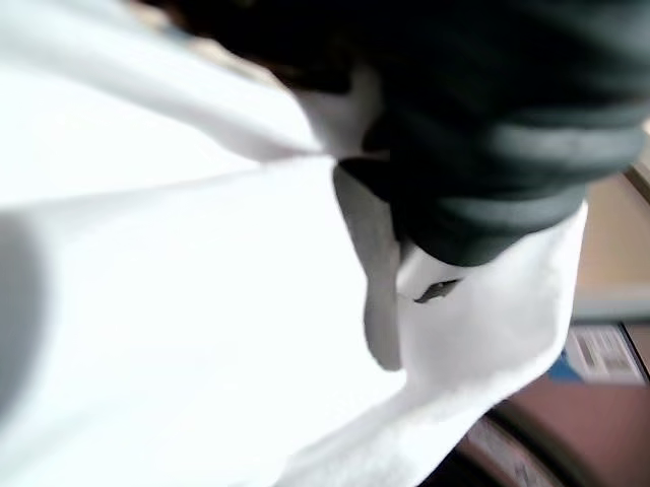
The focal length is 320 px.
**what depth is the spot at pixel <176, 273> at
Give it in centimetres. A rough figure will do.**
8 centimetres

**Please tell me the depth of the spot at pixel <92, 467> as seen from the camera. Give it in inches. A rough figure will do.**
3 inches

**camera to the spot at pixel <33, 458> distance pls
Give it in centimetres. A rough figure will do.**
7 centimetres

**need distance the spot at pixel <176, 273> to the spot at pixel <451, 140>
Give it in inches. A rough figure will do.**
3 inches

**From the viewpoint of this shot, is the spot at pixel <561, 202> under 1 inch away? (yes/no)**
no

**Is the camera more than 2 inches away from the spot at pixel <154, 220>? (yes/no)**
yes

